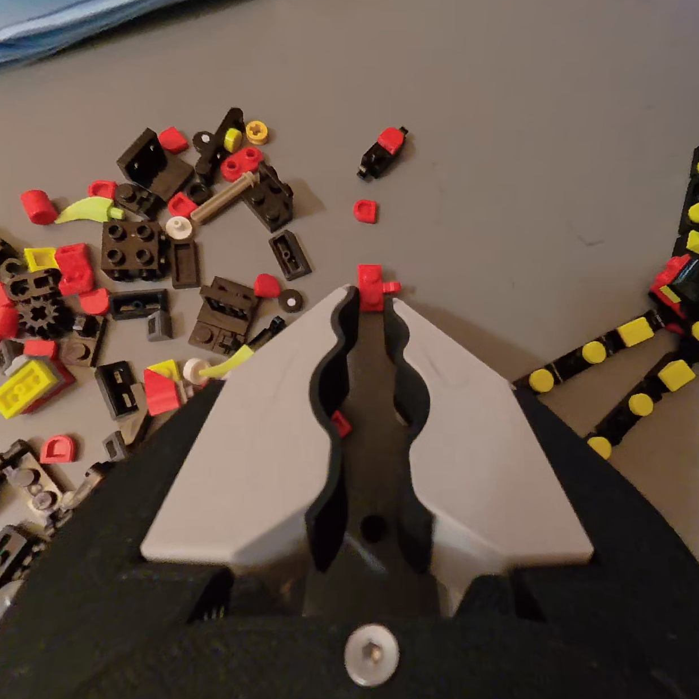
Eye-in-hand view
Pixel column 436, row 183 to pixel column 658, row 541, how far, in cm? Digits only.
14.5
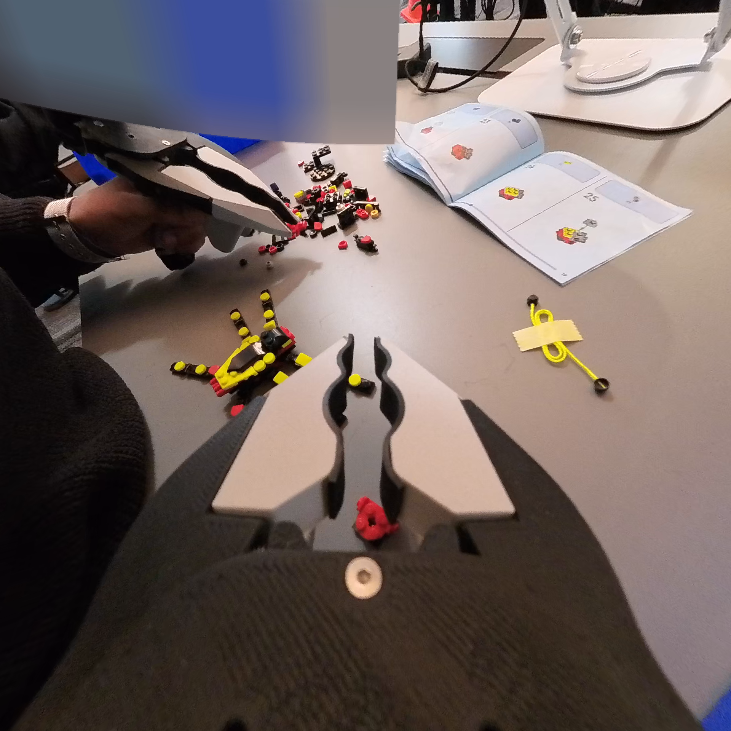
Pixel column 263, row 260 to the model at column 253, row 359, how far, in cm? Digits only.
14.6
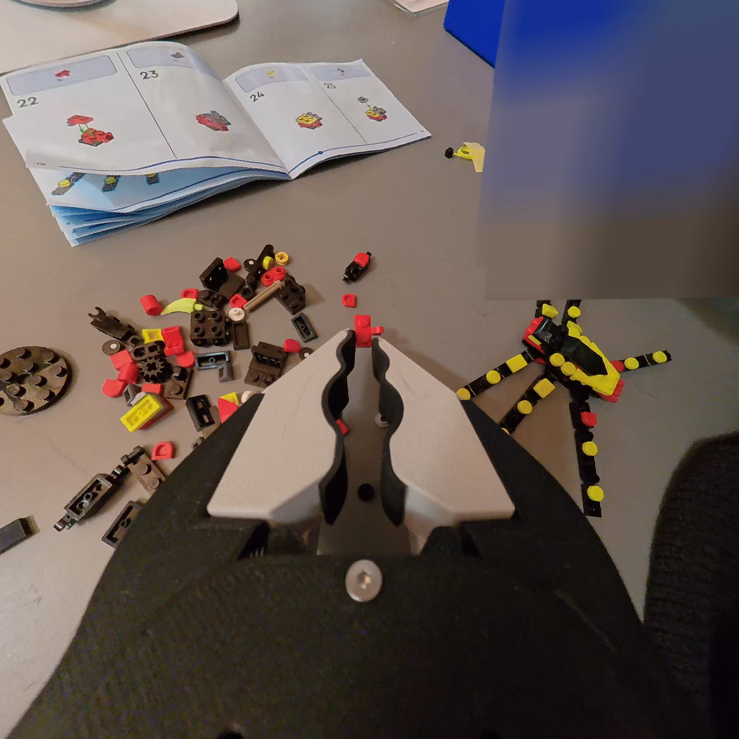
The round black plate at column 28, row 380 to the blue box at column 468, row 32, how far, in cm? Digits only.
46.6
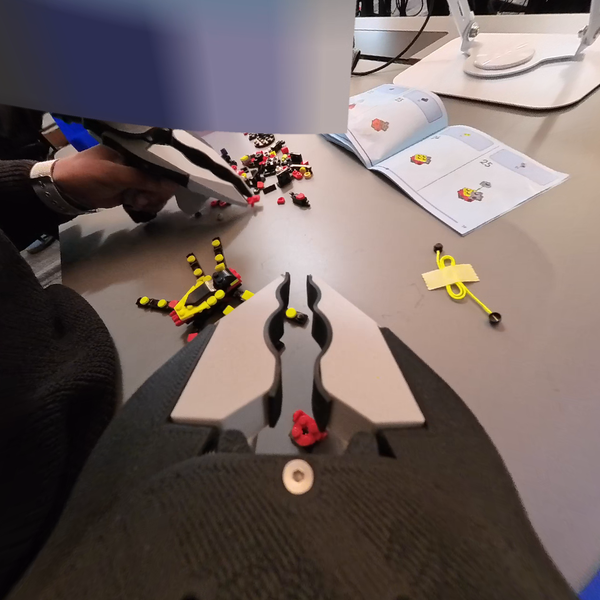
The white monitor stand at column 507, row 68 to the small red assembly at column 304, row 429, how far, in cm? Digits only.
45.8
